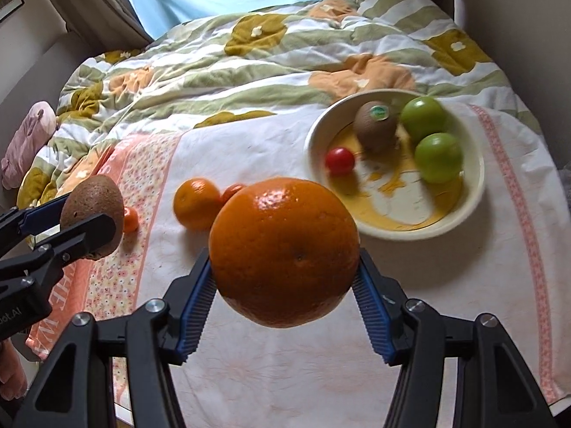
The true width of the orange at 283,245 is 5.5 cm.
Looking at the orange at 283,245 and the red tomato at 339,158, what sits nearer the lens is the orange.
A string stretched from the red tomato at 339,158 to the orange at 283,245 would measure 20.1 cm.
